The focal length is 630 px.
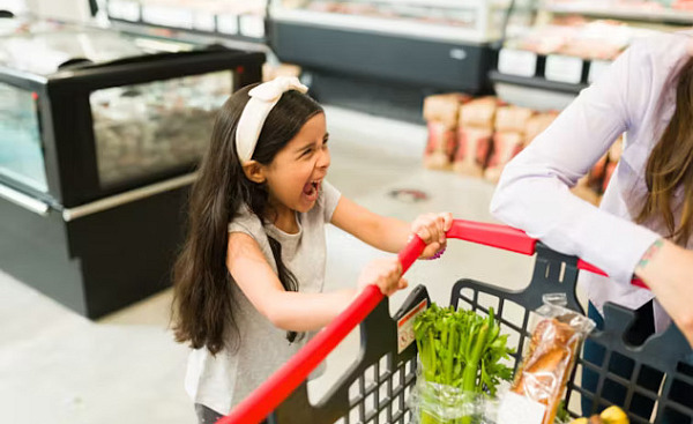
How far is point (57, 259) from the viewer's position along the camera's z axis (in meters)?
2.79

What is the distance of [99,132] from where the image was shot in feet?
9.34

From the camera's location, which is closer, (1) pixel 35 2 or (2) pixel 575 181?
(2) pixel 575 181

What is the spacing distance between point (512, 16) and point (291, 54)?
2007 mm

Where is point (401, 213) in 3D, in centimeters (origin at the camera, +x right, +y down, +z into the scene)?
(34, 1, 395)

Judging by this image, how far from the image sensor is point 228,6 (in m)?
6.15

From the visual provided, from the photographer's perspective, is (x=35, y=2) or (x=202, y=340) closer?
(x=202, y=340)

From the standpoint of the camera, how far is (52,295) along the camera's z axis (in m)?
2.95

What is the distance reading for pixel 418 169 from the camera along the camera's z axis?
4.78m

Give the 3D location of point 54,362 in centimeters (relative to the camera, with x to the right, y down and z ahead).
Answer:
(-118, 61, 254)

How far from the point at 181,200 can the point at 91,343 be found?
2.58 feet

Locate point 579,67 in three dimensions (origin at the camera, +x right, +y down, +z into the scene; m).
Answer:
(1.54, -0.95, 4.16)

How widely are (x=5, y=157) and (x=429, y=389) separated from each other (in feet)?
8.90

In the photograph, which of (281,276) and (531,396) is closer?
(531,396)

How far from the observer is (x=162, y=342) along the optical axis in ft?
8.77

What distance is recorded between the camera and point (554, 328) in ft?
3.26

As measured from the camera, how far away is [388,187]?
173 inches

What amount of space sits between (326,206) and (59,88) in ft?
4.87

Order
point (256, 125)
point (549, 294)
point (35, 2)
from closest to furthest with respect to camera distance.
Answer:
point (549, 294) → point (256, 125) → point (35, 2)

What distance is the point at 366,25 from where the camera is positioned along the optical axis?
504 cm

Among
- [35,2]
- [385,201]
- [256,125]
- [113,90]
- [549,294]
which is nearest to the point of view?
[549,294]

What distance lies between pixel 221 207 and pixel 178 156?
2024 mm

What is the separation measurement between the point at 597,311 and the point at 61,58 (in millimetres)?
2482
